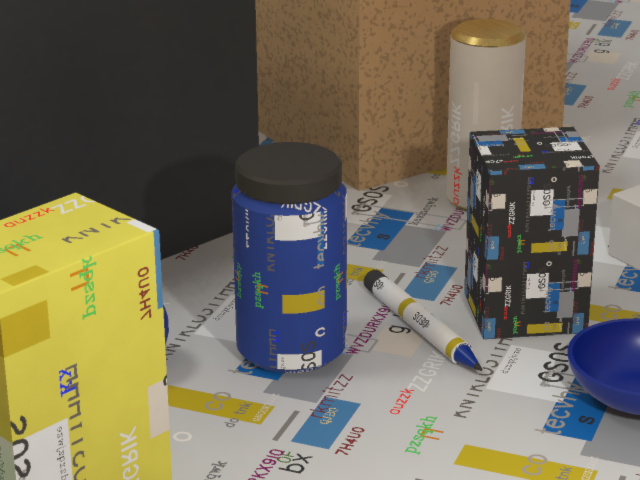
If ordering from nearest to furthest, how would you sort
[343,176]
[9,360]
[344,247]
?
1. [9,360]
2. [344,247]
3. [343,176]

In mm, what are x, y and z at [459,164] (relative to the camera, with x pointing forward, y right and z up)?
(1213, 101, 55)

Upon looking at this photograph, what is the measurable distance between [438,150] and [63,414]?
1.856 feet

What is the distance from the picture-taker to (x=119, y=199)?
111.5 cm

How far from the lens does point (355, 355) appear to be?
1036 mm

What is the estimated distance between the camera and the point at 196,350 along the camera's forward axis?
1043 millimetres

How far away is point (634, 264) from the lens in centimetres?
114.0

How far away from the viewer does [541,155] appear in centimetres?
102.3

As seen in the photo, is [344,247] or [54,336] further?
[344,247]

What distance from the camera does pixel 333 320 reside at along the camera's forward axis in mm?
1008

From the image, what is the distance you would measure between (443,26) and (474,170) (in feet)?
0.759

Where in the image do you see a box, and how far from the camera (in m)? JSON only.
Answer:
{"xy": [530, 231], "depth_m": 1.023}

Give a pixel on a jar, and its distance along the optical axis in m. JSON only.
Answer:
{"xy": [290, 256], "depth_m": 0.976}

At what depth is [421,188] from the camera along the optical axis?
1267 millimetres

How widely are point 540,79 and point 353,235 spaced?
236 mm

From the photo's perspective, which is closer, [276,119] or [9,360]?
[9,360]

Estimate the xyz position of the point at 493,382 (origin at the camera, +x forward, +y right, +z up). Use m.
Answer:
(1.005, 0.104, -0.086)

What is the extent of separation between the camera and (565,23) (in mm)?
1318

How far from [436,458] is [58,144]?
1.063 feet
